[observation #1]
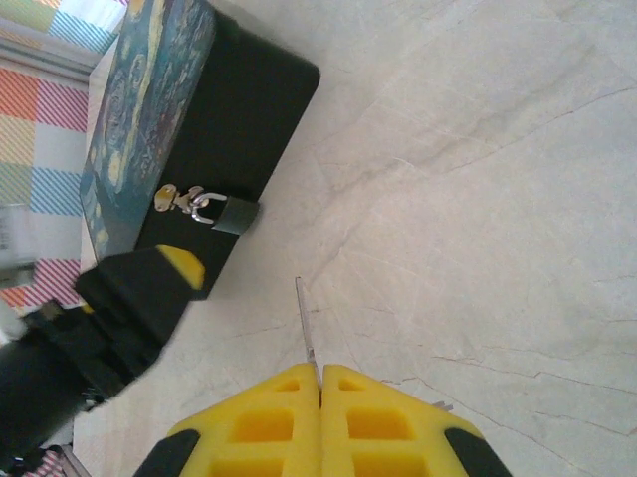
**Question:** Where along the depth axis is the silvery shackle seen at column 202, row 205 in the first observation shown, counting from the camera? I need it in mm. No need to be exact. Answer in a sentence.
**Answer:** I'd estimate 289 mm.

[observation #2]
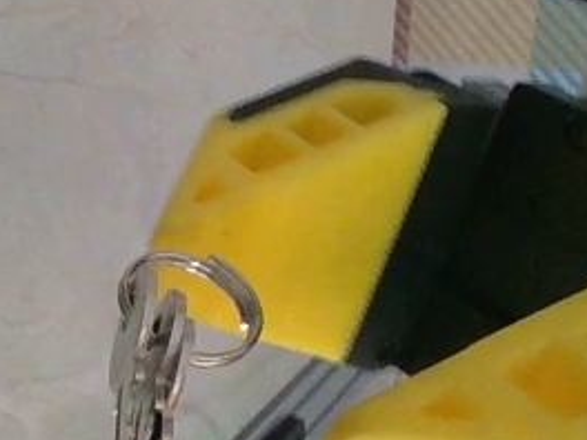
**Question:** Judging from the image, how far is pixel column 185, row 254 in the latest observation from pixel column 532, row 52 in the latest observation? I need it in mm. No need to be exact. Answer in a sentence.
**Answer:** That's roughly 568 mm.

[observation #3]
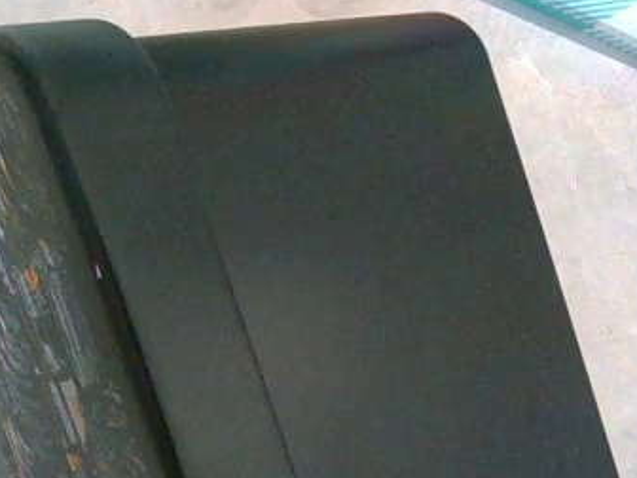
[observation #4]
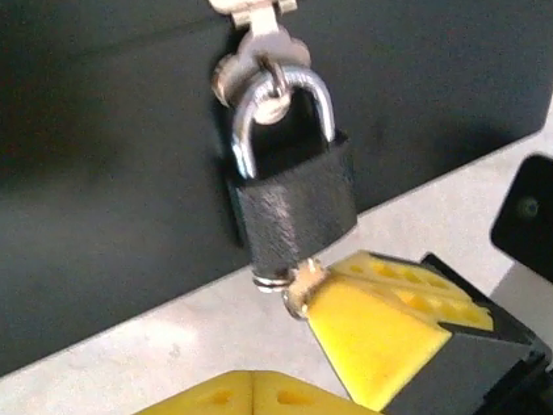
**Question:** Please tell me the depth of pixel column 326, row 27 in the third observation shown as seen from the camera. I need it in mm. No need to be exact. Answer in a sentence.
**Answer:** The camera is 114 mm from pixel column 326, row 27 in the third observation shown.

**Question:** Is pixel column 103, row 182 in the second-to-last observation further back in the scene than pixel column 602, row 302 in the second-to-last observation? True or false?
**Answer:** false

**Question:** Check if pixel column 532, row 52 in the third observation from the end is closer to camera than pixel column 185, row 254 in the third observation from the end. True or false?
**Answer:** false

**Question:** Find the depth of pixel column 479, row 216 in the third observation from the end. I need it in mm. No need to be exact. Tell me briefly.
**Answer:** Depth: 187 mm.

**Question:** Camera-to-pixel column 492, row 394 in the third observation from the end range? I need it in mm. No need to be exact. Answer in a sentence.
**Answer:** It's roughly 110 mm from the lens.

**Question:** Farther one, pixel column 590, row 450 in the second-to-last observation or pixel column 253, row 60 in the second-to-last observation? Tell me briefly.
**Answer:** Probably pixel column 590, row 450 in the second-to-last observation.

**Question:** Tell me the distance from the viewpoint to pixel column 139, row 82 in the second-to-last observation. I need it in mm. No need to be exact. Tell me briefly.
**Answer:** 83 mm or so.

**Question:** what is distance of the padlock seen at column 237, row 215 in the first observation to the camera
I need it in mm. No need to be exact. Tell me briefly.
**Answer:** Depth: 309 mm.

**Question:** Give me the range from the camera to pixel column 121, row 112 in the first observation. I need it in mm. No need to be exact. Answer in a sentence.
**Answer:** Its depth is about 336 mm.

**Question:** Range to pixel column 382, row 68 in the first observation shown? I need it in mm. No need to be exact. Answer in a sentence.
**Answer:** It's about 239 mm away.

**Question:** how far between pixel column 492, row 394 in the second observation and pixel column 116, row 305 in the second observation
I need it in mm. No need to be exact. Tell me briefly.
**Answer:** roughly 277 mm

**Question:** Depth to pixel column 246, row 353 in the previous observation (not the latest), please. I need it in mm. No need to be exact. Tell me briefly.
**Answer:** Roughly 81 mm.

